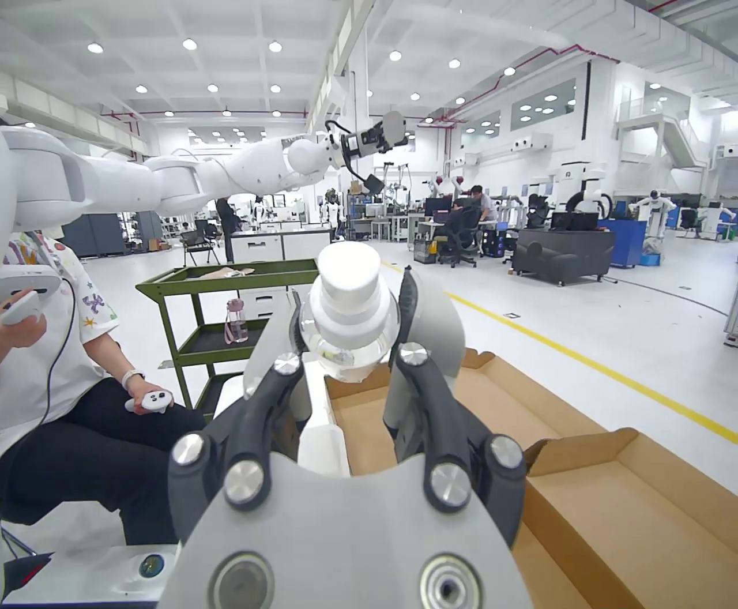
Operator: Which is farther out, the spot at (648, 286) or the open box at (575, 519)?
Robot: the spot at (648, 286)
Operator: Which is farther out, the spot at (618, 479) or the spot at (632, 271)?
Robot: the spot at (632, 271)
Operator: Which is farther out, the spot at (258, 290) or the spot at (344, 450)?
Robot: the spot at (258, 290)
